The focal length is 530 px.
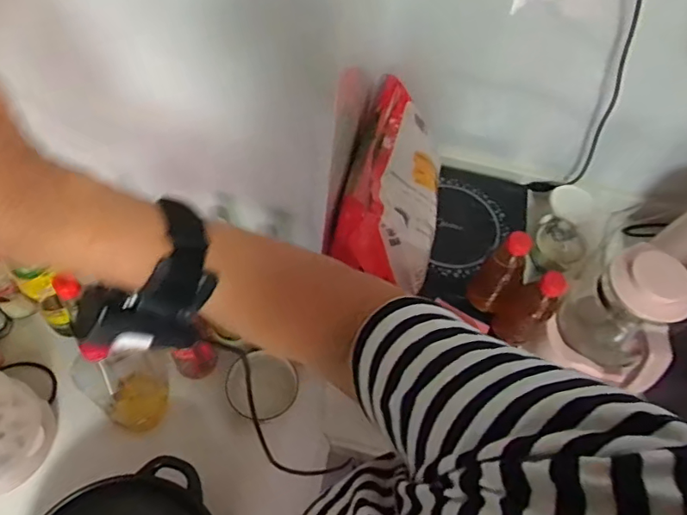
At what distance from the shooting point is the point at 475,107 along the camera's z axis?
40.84 inches

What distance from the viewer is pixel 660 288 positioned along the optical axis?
0.701m

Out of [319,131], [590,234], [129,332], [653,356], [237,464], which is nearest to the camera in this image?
[129,332]

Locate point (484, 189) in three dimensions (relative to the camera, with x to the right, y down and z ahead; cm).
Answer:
(27.0, -13.0, 103.3)

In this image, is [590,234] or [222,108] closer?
[222,108]

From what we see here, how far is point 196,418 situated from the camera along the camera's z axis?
0.820 meters

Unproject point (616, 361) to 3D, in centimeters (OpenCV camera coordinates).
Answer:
(41.3, 15.7, 82.0)

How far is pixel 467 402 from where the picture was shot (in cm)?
26.2

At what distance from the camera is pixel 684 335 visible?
69.3cm

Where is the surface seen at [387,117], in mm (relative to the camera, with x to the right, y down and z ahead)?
(72, -230, 875)

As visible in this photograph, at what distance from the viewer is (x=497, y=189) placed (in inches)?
41.23

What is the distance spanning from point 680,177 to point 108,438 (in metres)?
1.077

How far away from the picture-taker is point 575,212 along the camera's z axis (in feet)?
3.393

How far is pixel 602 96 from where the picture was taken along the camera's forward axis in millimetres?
923

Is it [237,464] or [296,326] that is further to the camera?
[237,464]

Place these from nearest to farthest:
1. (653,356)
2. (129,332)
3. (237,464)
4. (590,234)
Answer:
1. (129,332)
2. (653,356)
3. (237,464)
4. (590,234)

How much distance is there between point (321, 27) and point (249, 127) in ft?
0.542

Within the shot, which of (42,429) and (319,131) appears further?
(42,429)

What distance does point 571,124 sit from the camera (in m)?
0.984

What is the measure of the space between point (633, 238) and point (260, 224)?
0.760m

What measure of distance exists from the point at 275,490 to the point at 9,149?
66.1cm

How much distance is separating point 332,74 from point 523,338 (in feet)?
1.780

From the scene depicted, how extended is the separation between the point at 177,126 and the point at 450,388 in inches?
18.42
